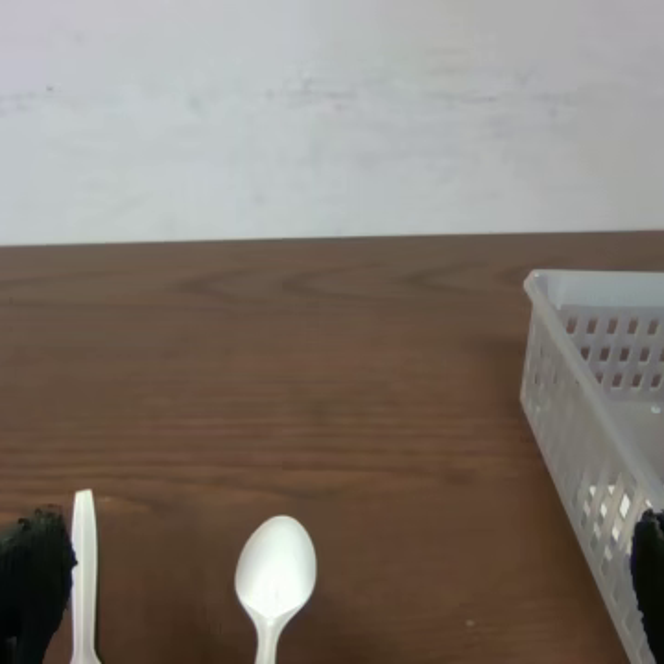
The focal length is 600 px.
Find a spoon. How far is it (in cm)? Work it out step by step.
Pixel: (277, 559)
Endpoints: (237, 590), (310, 590)
Size in pixels = 310 - 237 = 73 px
True size ≈ 3.3 cm
Distance from the camera = focal length * true size / size in pixels = 600 * 3.3 / 73 = 27.1 cm
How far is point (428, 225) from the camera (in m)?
0.616
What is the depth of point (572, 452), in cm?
30.8
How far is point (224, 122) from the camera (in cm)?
53.4
